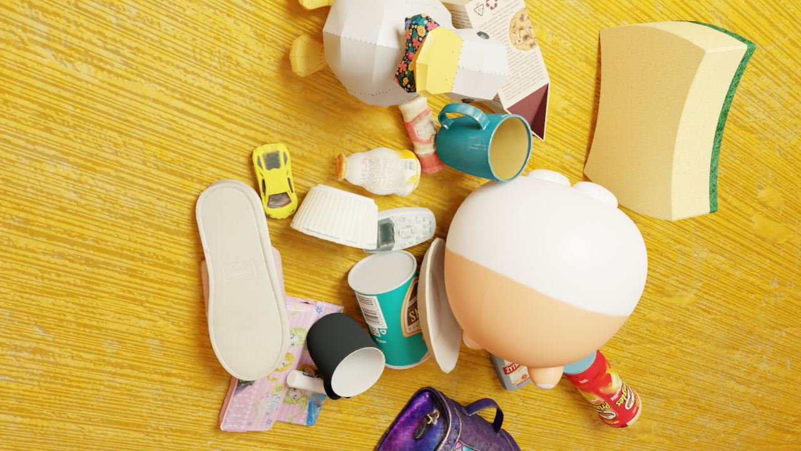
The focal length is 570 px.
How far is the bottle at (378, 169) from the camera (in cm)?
76.1
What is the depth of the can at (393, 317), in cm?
84.0
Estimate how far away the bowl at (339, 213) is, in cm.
74.8
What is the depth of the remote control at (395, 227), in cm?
82.7
